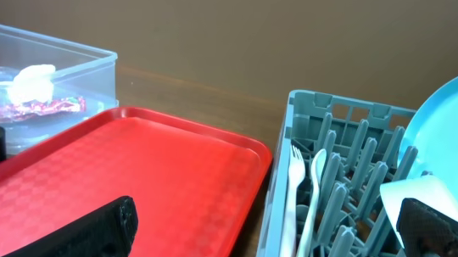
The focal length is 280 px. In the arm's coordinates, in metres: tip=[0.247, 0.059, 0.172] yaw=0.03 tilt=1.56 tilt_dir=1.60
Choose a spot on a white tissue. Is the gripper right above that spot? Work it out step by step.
White tissue: at (30, 88)
Where the gripper would land: below the picture
Offset right in the picture ≈ -0.286 m
Offset up in the picture ≈ 0.244 m
Picture right, in the arm's axes = (cos(yaw), sin(yaw)) = (cos(0.03), sin(0.03)) = (1.000, 0.030)
Picture up, in the arm's axes = (-sin(yaw), cos(yaw)) = (-0.030, 1.000)
Move = offset right × picture right + offset up × picture up = -0.286 × (1.000, 0.030) + 0.244 × (-0.030, 1.000) = (-0.293, 0.235) m
Target = tip + move = (0.247, 0.059) + (-0.293, 0.235) = (-0.046, 0.294) m
Length of the move = √((-0.293)² + 0.235²) = 0.376 m
Lined up (within 0.02 m)? 0.376 ≥ 0.02, so no
